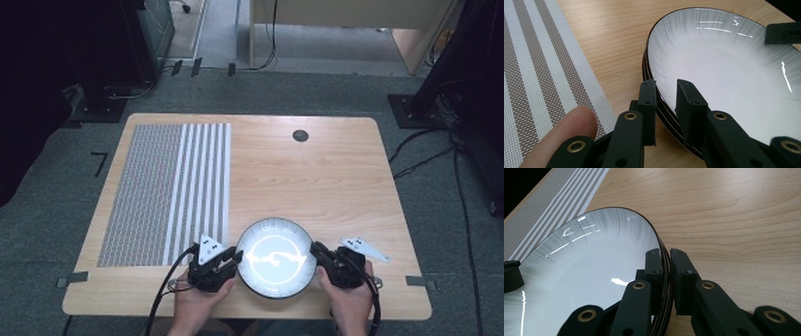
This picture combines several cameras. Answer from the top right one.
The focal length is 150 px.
Q: If I'm looking through this camera, how far away is pixel (716, 85)? In centimeters, please. No need to be exact.
A: approximately 15 cm
Q: Is it the case that the plate near (728, 76) lies farther from the camera than pixel (624, 18)? (yes/no)
A: no
Q: Between pixel (774, 123) and pixel (767, 33), which is at greater depth?
A: pixel (767, 33)
Q: What distance separates pixel (684, 90) from the camera? In centimeters, please. No need to be exact.
A: approximately 8 cm
Q: At what distance from the camera does pixel (605, 7) appear? In centimeters, please. No need to be exact.
A: approximately 23 cm
Q: The plate near (728, 76) is how far from pixel (684, 90)? In centimeters, please. No need to be exact.
A: approximately 11 cm
